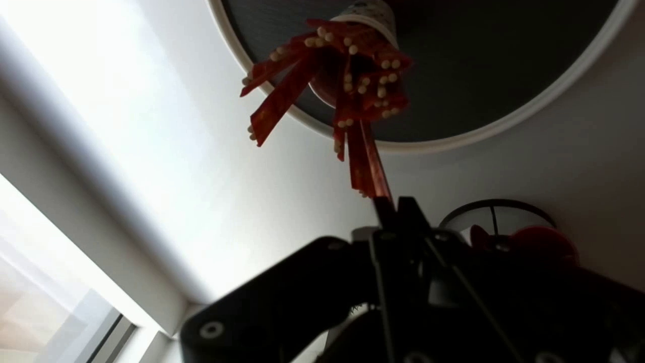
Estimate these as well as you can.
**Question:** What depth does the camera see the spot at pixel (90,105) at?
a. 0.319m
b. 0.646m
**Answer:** b

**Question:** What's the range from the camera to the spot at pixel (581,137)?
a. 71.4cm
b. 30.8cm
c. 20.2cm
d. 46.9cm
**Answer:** d

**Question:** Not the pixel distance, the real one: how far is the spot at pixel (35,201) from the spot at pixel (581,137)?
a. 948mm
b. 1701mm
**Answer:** a

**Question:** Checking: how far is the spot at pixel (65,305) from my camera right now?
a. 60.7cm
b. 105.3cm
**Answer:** b

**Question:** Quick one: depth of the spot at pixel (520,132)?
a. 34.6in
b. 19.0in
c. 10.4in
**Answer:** b

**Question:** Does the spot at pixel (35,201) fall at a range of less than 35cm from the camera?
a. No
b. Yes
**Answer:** a

